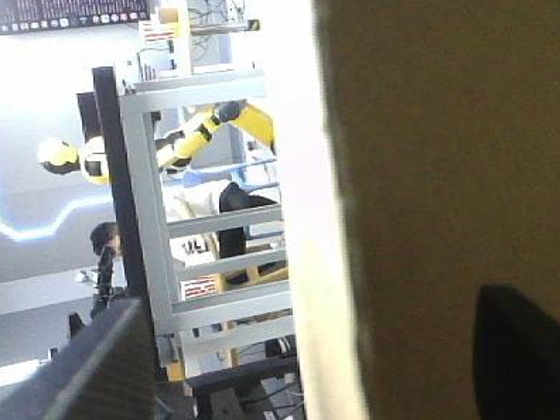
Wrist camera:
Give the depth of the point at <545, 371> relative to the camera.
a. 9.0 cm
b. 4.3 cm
a.
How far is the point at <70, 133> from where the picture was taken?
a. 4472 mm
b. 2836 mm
a.
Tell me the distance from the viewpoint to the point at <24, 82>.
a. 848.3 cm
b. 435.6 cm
b.
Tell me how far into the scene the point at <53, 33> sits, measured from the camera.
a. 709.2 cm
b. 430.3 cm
b.
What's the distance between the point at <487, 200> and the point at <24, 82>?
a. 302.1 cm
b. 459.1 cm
b.
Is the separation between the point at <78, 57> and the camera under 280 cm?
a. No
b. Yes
a.
